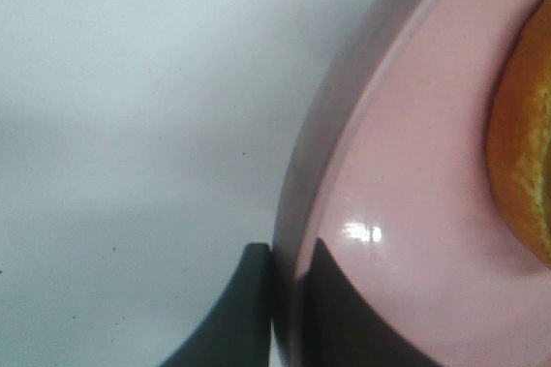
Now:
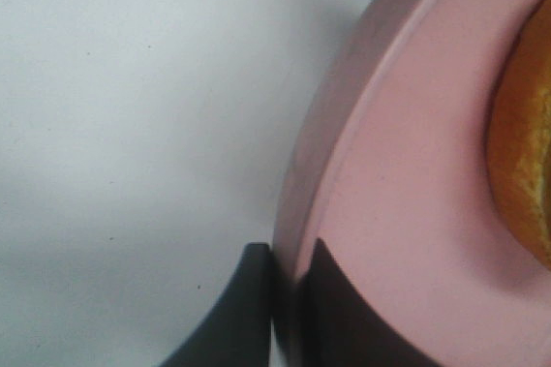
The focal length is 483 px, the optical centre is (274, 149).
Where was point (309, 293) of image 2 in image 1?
on the gripper
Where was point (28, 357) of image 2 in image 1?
[200, 266]
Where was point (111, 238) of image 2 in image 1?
[244, 164]
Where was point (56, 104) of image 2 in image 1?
[185, 59]
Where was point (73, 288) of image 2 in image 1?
[222, 208]
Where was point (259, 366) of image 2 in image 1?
on the gripper
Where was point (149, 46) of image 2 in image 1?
out of view
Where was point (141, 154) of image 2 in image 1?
[256, 88]
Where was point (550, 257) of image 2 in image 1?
moved
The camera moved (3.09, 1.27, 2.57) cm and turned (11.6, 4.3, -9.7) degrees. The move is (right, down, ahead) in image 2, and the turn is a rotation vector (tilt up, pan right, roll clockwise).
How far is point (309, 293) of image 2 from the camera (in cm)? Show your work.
In image 1: it moves with the camera, so can't triangulate
Depth by eye: about 9.1 cm
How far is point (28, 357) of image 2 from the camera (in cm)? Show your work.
In image 1: (200, 266)
Lens distortion: small
With the camera's turn undone = (200, 266) rotated by (-11.6, -4.3, 9.7) degrees = (126, 360)
Disparity in x = 126 - 28 = 98 px
Pixels from centre = 126 - 274 = -148 px
Depth = (focal length * move right - pixels from centre * move ahead) / disparity = (483 * 3.09 - (-148) * 2.57) / 98 = (1492.47 - (-380.36)) / 98 = 1872.83 / 98 = 19.1 cm
